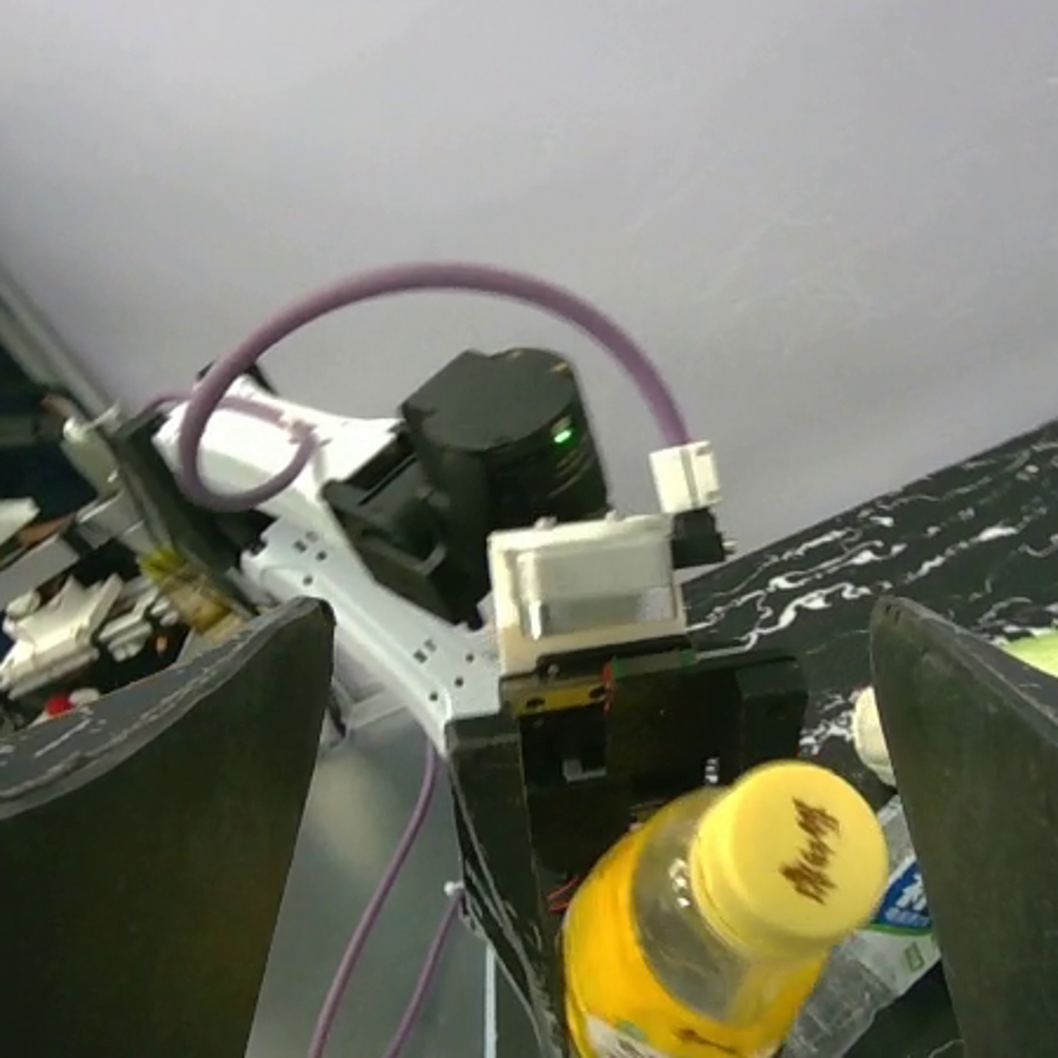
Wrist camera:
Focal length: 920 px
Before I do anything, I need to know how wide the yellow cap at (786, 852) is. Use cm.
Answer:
Maybe 3.3 cm.
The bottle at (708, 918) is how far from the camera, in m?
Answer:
Somewhere near 0.162 m.
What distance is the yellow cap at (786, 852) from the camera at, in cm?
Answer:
14.9 cm.
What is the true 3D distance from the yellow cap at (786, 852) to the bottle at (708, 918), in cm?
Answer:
2.4 cm
